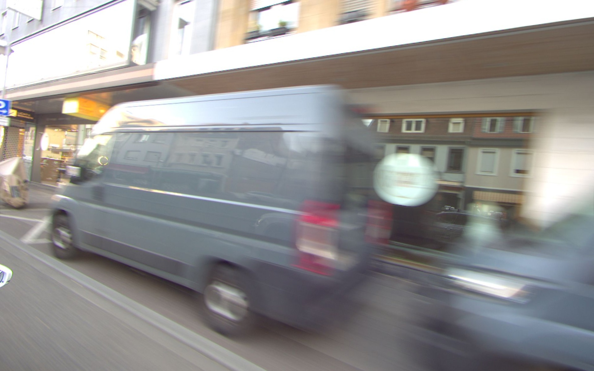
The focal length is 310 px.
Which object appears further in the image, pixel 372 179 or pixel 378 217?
pixel 378 217

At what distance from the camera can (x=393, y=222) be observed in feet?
43.1

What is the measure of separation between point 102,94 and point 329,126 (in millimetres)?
9499

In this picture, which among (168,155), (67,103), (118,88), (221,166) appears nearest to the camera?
(221,166)

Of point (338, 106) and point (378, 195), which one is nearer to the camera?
point (338, 106)

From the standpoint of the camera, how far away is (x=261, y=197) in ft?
9.05

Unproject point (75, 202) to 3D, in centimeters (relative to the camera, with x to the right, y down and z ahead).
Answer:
(-330, 12, 452)

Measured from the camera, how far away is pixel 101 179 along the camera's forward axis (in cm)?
414

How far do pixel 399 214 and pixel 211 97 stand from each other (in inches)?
473

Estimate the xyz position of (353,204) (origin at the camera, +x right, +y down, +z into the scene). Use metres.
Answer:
(0.58, 0.11, 3.22)

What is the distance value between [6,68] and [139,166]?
73.0 ft

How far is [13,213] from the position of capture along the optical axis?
7.99 m

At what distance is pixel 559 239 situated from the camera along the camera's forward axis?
79.3 inches

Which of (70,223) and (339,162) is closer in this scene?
(339,162)

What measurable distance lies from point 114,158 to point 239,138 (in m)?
2.09

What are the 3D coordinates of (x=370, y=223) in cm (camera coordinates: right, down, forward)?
(91, 35, 382)

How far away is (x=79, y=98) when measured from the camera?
33.1 ft

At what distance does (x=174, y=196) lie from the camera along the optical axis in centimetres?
339

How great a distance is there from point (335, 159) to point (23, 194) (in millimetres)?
9980

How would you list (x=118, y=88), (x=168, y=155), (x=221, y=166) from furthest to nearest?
(x=118, y=88) → (x=168, y=155) → (x=221, y=166)

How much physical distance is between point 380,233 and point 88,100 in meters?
10.8

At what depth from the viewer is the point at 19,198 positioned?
27.1 ft

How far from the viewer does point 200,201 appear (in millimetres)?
3186
